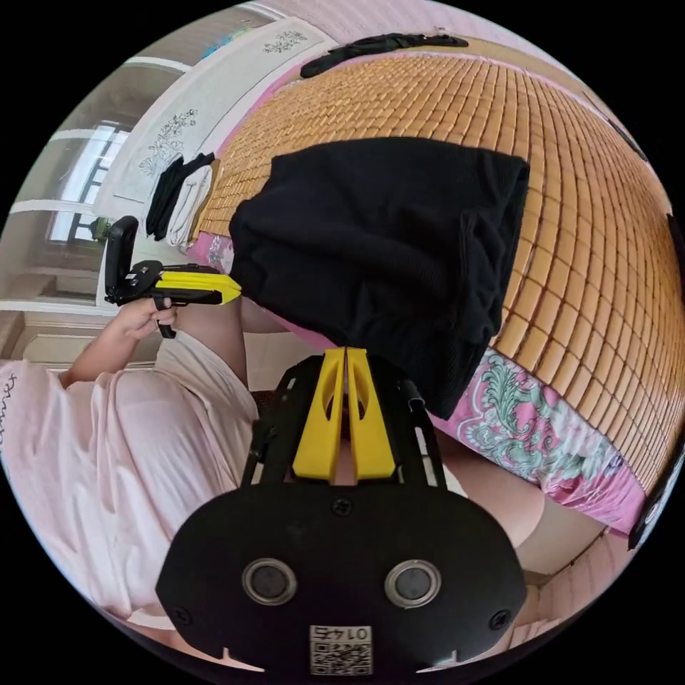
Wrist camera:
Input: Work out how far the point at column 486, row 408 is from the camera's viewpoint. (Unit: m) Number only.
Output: 0.154
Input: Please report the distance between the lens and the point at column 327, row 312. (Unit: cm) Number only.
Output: 22.4
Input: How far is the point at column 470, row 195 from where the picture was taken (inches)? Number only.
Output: 5.3
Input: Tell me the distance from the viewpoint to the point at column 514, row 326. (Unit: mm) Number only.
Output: 138
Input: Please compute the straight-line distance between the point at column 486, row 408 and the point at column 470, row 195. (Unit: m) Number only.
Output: 0.208
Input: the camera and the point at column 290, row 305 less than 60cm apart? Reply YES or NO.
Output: YES
